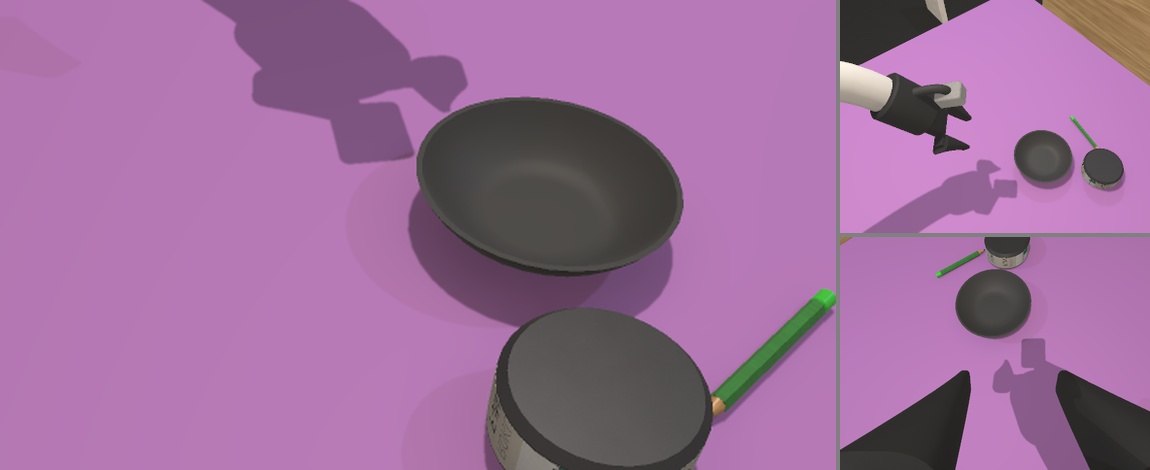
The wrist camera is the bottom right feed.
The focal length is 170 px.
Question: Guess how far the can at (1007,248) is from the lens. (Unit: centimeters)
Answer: 30.0 centimeters

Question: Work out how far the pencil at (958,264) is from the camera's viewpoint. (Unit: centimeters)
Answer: 33.5 centimeters

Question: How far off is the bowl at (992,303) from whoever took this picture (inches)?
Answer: 12.2 inches

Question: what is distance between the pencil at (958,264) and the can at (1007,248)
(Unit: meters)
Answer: 0.102 meters

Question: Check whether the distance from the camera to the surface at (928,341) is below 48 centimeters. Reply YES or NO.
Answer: YES

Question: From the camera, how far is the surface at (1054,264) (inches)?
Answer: 12.7 inches

